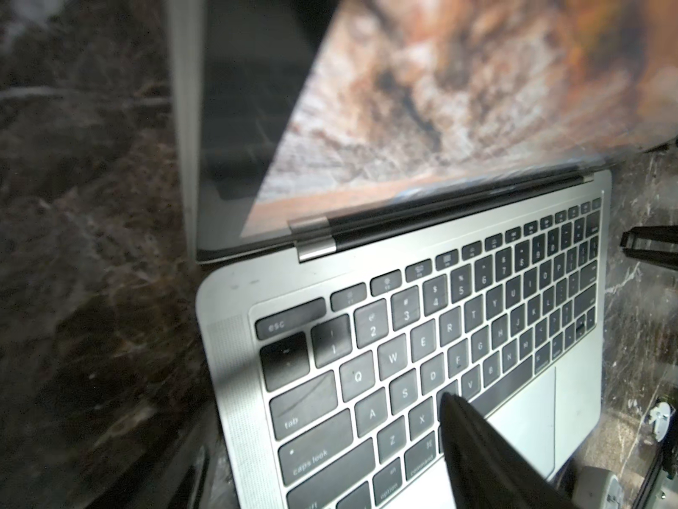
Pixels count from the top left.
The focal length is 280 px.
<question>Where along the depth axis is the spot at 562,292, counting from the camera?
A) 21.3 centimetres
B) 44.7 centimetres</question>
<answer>A</answer>
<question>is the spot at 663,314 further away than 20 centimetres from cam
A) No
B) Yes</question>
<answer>B</answer>
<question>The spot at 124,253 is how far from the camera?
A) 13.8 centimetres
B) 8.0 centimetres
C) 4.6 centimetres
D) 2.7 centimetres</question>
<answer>B</answer>
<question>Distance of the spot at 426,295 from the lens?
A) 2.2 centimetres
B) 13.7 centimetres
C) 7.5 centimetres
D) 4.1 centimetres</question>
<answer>B</answer>
